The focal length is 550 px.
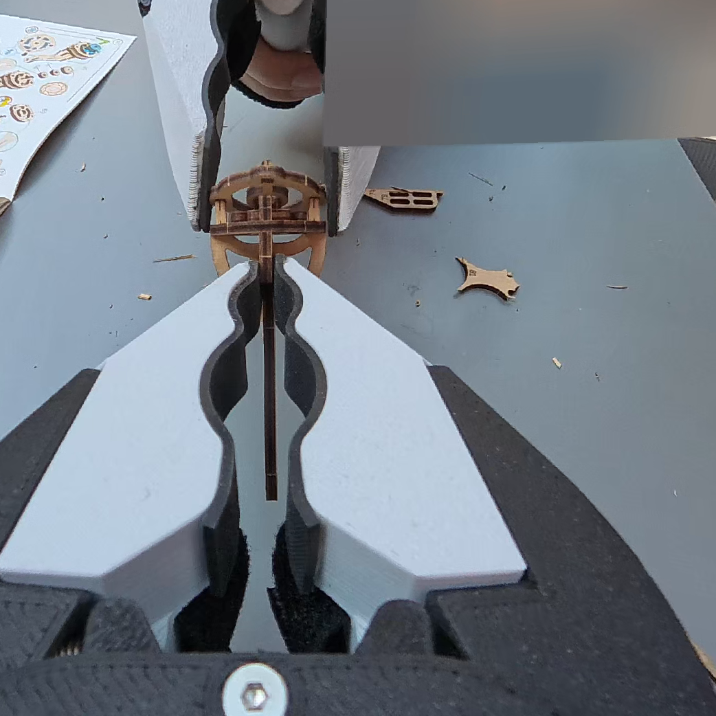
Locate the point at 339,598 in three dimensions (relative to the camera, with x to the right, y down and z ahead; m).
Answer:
(-0.004, 0.031, 0.077)

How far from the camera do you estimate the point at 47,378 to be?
193 mm

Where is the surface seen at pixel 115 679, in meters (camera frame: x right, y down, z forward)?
(-0.023, 0.030, 0.051)

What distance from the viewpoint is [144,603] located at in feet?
0.22

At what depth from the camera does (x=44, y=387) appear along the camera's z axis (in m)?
0.19

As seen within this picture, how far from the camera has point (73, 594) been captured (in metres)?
0.06

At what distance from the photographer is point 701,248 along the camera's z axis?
277 millimetres

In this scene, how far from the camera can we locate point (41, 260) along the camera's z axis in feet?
0.72

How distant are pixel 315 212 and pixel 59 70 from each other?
24.3cm

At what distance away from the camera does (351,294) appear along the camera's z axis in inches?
9.25

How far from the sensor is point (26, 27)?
0.30 m

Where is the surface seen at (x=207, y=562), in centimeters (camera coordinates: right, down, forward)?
(-2.1, 2.6, 7.2)

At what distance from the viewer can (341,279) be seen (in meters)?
0.24
